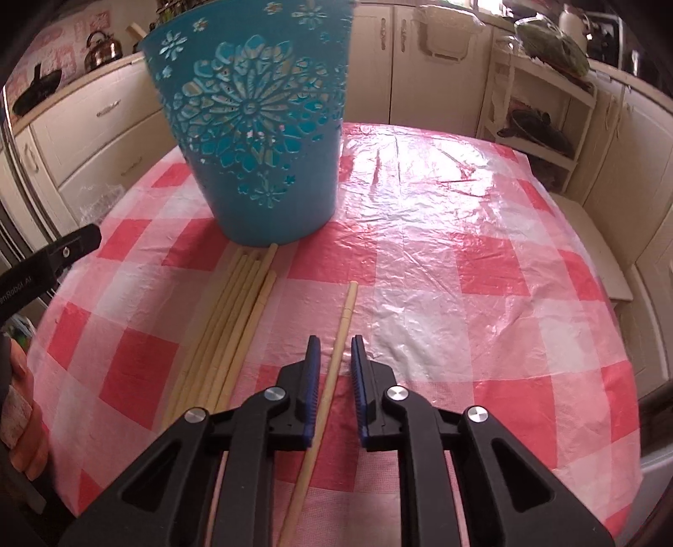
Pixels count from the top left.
Prompt: What's nearer the camera in this picture, the lone chopstick at pixel column 343, row 324 or the counter at pixel column 463, row 253?
Response: the lone chopstick

Prompt: Out of the point at column 445, row 123 and the teal basket at pixel column 257, row 126, which one is the farther away?
Response: the point at column 445, row 123

Prompt: Which one is more in the foreground, the point at column 439, row 232 or the point at column 534, row 420?
Response: the point at column 534, row 420

Prompt: What's the z-distance of the point at column 287, row 268 from the camera, in cm?
Response: about 16.5 cm

Prompt: Roughly how far is the teal basket at pixel column 257, row 126 from the point at column 209, row 92 in the actual scene, in cm?
Response: about 3.1 cm

